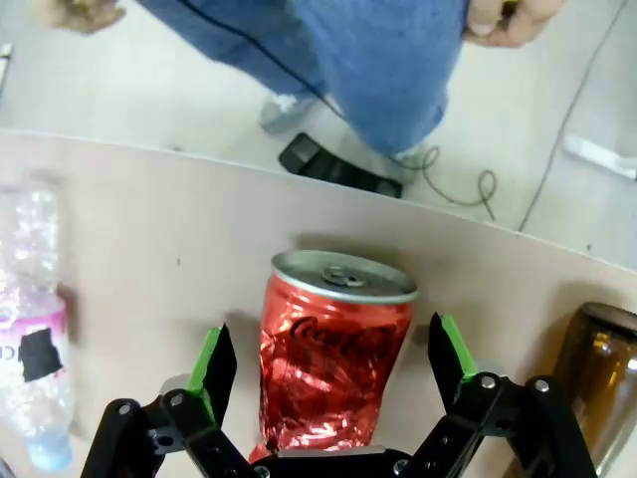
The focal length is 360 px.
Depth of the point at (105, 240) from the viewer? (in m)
That's 0.149 m.
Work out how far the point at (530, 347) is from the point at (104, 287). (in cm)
It's about 20.0 cm.
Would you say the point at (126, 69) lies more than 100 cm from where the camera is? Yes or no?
No.
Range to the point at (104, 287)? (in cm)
I'd say 15.3 cm.
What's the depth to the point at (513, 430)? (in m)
Close to 0.093 m.
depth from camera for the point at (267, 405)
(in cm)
I'd say 11.8 cm.
